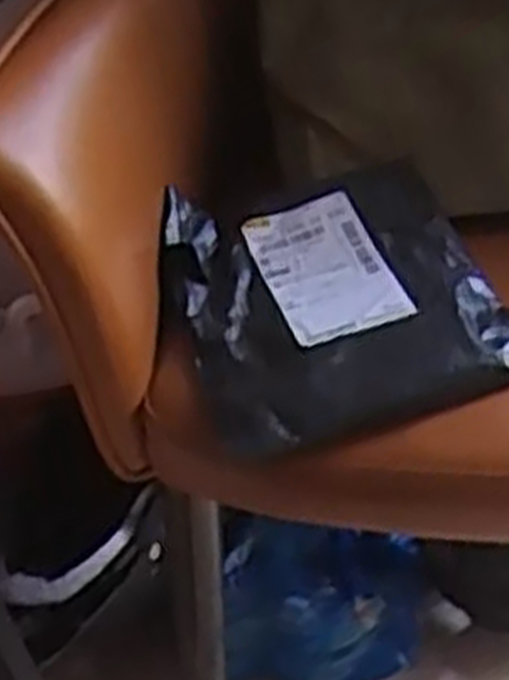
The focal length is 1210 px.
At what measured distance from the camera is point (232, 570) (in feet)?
3.418

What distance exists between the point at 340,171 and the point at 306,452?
0.241 meters

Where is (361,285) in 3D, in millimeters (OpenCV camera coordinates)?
(66, -34, 746)

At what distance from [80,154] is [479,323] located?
255 millimetres

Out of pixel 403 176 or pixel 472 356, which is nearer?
pixel 472 356

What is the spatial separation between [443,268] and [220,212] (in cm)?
15.7

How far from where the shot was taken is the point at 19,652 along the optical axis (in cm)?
101.7

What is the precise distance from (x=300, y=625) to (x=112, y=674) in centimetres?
16.3

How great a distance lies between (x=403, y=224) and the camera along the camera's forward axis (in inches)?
30.91

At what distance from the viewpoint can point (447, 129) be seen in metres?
0.848

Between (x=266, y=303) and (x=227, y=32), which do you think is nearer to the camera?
(x=266, y=303)

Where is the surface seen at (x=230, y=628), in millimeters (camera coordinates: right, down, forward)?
(-20, 245, 1041)

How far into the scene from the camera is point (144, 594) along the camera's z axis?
102.3cm

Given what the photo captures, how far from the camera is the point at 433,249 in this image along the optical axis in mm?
763

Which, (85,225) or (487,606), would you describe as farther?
(487,606)

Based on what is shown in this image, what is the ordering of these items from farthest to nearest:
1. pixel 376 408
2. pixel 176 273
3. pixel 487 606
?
pixel 487 606 → pixel 176 273 → pixel 376 408

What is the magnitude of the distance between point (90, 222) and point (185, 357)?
0.097 meters

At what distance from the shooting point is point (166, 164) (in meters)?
0.796

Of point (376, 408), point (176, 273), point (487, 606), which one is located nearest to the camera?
point (376, 408)

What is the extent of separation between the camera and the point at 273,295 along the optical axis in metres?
0.749

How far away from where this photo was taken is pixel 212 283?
2.520 feet

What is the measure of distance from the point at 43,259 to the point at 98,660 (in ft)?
1.566

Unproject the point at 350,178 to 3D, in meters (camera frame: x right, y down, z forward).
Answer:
(0.066, -0.111, 0.831)
